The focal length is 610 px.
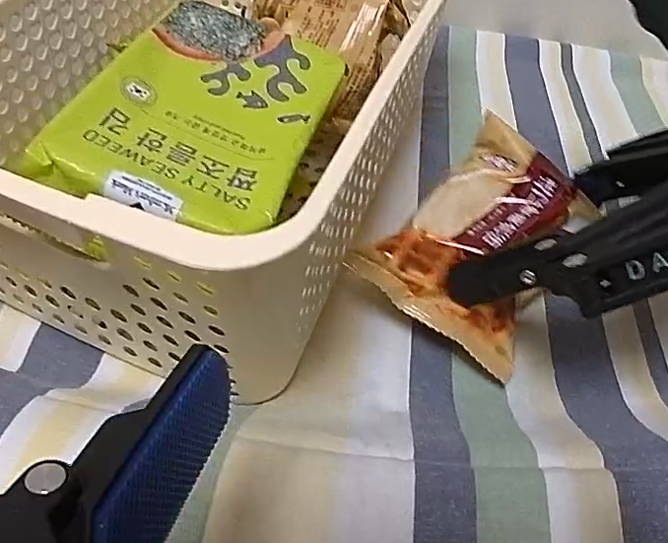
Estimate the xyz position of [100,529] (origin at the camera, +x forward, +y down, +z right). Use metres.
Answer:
(0.073, 0.035, -0.033)

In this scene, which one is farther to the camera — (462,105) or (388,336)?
(462,105)

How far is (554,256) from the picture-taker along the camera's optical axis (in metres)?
0.199

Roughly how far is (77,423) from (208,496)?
50mm

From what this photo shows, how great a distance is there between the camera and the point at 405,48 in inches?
8.79

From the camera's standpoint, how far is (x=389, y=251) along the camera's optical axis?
248 millimetres

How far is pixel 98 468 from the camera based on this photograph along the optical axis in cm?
8.3

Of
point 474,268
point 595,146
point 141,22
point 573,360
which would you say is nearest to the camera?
point 474,268

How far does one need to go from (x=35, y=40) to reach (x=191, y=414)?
0.795 feet

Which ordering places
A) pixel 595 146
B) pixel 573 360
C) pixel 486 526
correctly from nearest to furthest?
1. pixel 486 526
2. pixel 573 360
3. pixel 595 146

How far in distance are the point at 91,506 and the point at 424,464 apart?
0.126 metres

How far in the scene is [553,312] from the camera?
0.279 m

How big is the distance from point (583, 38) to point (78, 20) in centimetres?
39.7

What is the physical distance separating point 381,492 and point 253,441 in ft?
0.141

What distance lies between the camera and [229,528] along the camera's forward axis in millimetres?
161

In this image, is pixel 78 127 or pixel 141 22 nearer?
pixel 78 127

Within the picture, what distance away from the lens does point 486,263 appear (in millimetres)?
227

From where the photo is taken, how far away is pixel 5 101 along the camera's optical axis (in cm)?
25.7

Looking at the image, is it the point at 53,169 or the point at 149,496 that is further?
the point at 53,169

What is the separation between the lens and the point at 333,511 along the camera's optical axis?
0.551ft

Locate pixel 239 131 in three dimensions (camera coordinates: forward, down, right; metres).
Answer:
(0.215, -0.050, -0.035)

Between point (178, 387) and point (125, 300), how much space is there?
0.108 m

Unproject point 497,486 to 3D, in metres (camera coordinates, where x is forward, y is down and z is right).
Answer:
(0.176, 0.068, 0.048)
